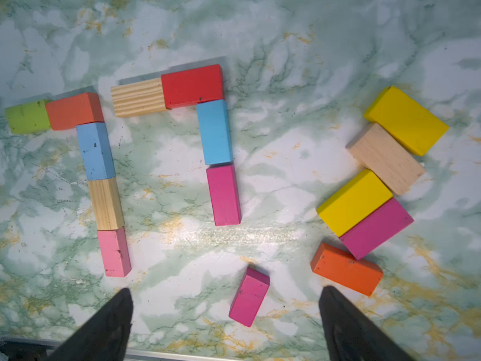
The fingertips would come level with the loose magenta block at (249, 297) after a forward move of 9.4 cm.
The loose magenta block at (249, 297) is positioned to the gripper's right.
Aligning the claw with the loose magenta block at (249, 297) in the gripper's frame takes 3.1 cm right and 12.7 cm down.
